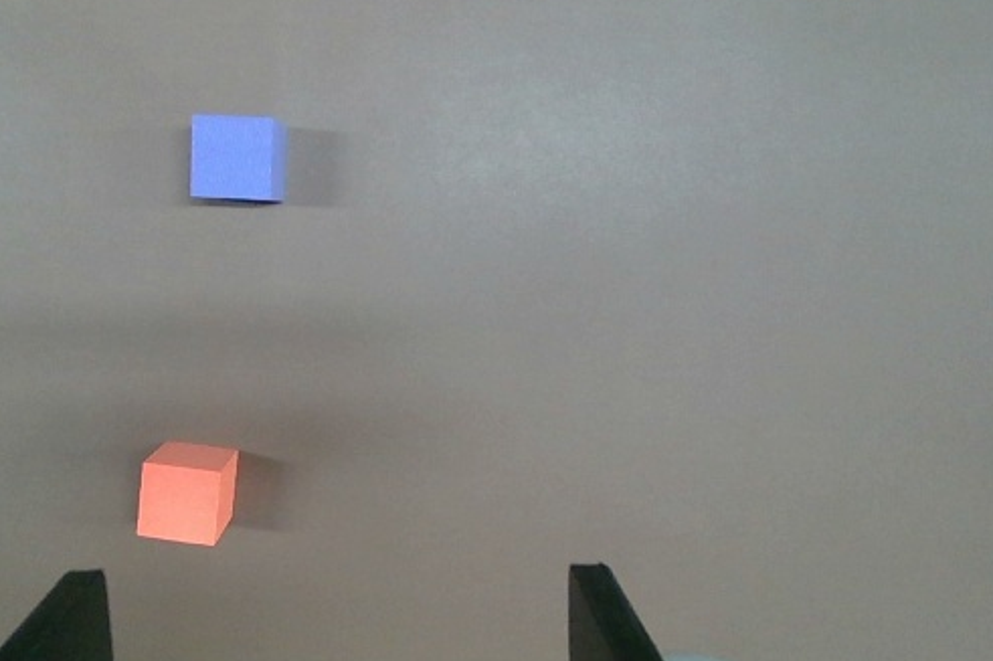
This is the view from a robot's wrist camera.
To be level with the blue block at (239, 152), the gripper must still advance 42.3 cm.
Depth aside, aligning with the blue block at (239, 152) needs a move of 9.6 cm left and 11.6 cm up.
